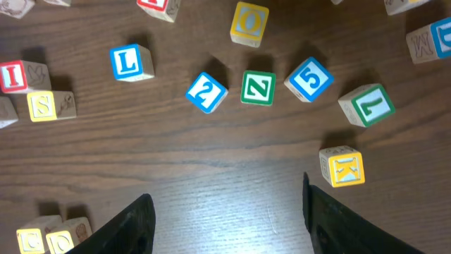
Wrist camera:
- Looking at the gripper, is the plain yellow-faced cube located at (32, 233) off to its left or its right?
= left
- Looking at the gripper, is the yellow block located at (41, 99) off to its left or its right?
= left
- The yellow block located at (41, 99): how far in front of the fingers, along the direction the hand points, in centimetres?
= 15.3
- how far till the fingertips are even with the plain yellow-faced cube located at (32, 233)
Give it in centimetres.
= 10.9
